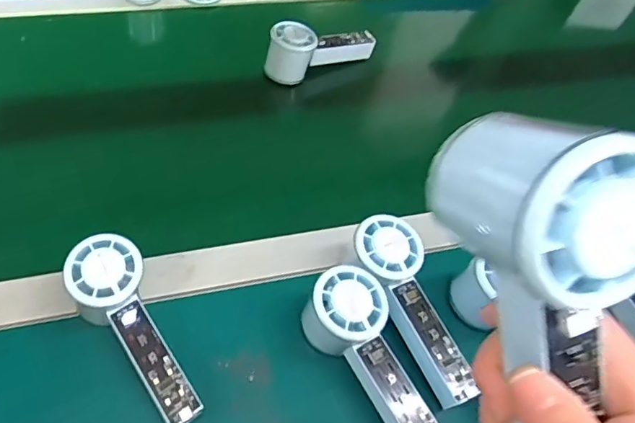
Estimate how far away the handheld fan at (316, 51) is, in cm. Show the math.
Endpoints: (269, 43), (370, 56)
True size ≈ 13.1 cm
Size in pixels = √((370 − 269)² + (56 − 43)²) = 102 px
Focal length ≈ 510 px
Distance from the camera = focal length × true size ÷ size in pixels = 510 × 13.1 ÷ 102 = 65.5 cm
